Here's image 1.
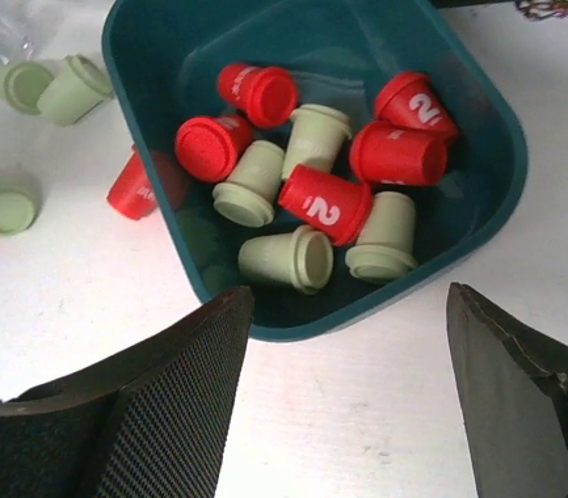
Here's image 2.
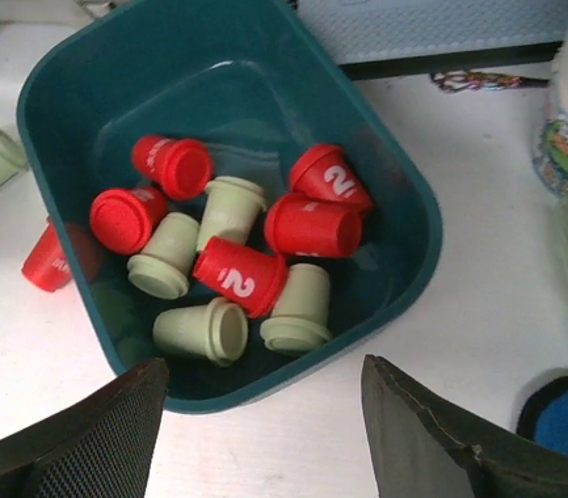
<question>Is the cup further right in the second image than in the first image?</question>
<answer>No.</answer>
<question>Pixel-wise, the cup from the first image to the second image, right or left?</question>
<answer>Left.</answer>
